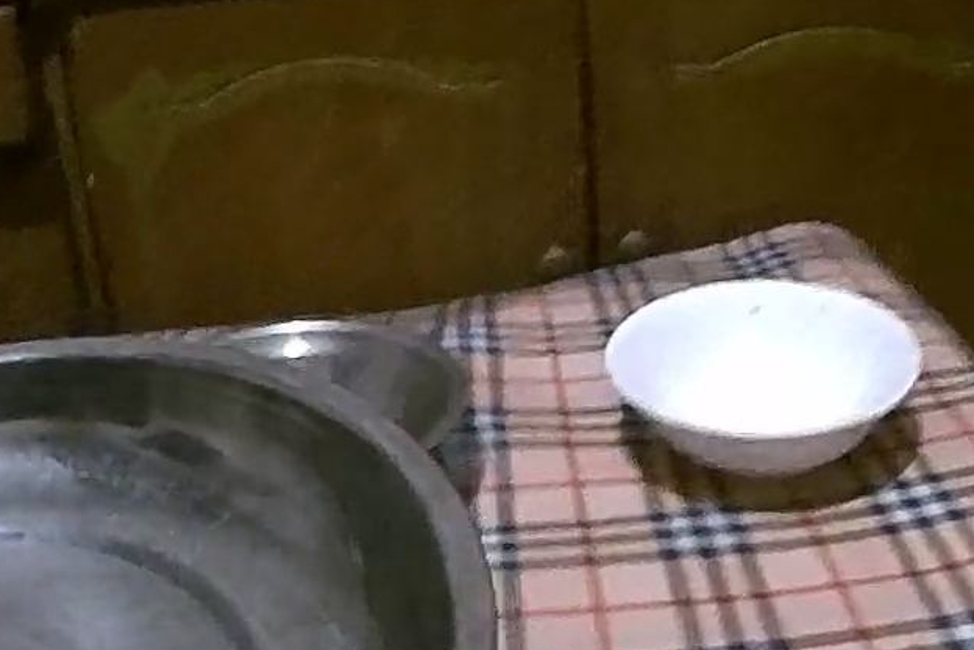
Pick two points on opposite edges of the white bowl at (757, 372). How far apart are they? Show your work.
True size ≈ 14.4 cm
Edges: (611, 377), (917, 377)
Size in the image = 917 - 611 = 306 px
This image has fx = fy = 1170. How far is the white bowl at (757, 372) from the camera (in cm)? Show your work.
Depth = focal length × true size / size in the image = 1170 × 14.4 / 306 = 55.1 cm
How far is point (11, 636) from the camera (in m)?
0.199
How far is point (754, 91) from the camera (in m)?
0.767
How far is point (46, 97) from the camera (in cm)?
80.4
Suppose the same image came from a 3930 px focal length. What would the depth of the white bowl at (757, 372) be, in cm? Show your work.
Depth = focal length × true size / size in the image = 3930 × 14.4 / 306 = 184.9 cm
